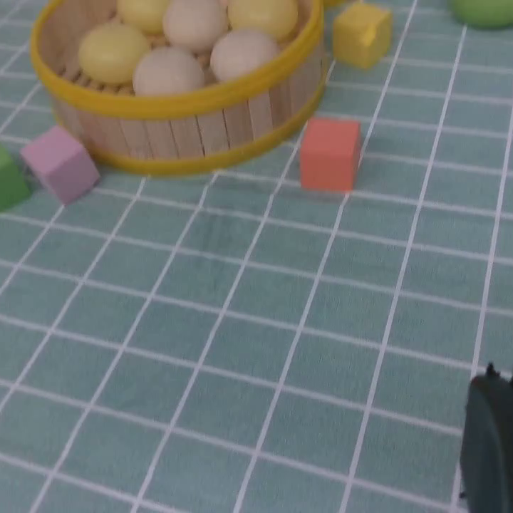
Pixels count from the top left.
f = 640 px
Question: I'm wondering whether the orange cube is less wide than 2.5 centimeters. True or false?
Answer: False

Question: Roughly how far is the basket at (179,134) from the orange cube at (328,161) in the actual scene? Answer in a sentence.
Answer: Measured in 3D, the distance from the basket at (179,134) to the orange cube at (328,161) is 10.5 centimeters.

